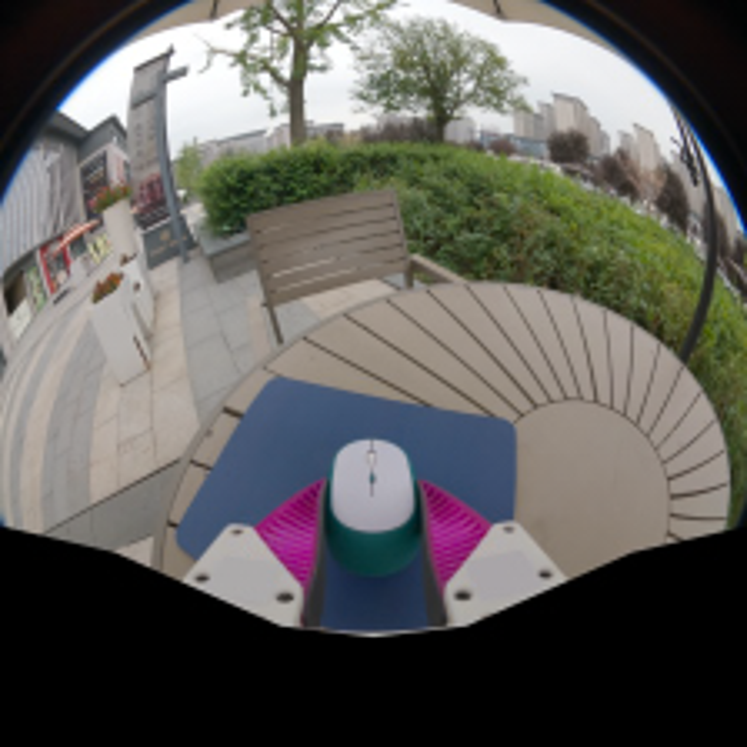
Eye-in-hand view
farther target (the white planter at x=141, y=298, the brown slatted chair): the white planter
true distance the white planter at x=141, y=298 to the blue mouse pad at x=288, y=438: 2524 mm
